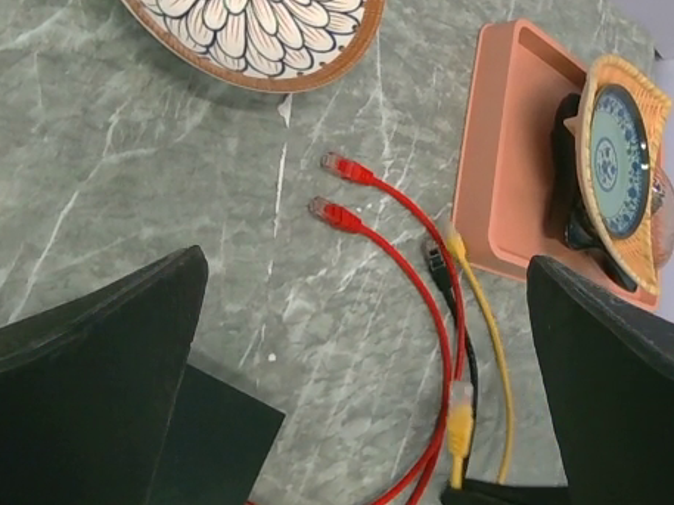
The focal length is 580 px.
Q: Would a rightward sideways sweep of the gripper, in the camera's view, be the direction that could clip the yellow plug at (462, 392)?
(A) no
(B) yes
A: B
Q: If tape were laid horizontally from the left edge of the picture, which would it reach using less tape, the yellow plug at (462, 392) or the red plug at (339, 166)?
(A) the red plug
(B) the yellow plug
A: A
